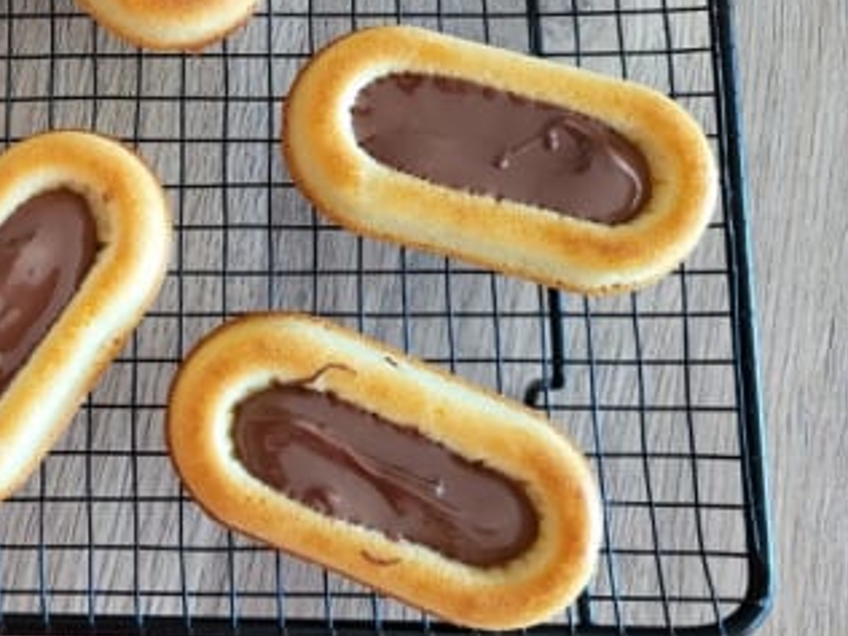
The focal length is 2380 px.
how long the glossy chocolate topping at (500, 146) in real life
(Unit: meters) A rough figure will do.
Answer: roughly 0.07 m
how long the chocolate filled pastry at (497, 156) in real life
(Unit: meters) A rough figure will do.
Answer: roughly 0.10 m
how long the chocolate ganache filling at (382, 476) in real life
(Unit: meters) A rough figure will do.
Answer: roughly 0.07 m
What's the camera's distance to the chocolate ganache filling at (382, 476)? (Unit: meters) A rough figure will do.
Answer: roughly 0.52 m
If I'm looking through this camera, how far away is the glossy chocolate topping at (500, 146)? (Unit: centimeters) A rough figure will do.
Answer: roughly 54 cm
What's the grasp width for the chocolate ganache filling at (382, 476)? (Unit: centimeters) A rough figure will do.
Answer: roughly 2 cm
